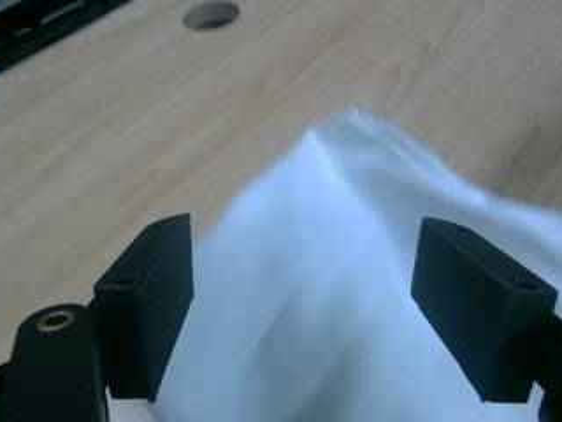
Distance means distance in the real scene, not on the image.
1. From point (295,349), how far is point (394,327)?
About 41 millimetres.
2. Please give distance of point (278,343) from the cloth near (352,291).
About 40 millimetres.
3. Is point (394,327) farther from the camera than point (376,71)?
No
